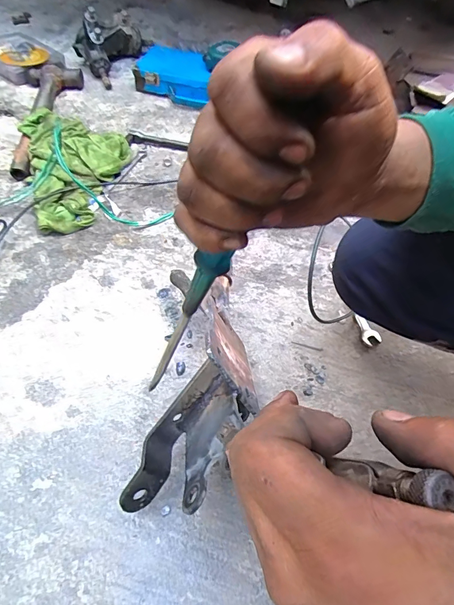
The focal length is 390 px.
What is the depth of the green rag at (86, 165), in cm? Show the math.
Edge pixels: (46, 109), (46, 232)
Physical size ~ 23.6 cm
Apparent size = 232 - 109 = 123 px
Distance = focal length * physical size / apparent size = 390 * 23.6 / 123 = 74.8 cm
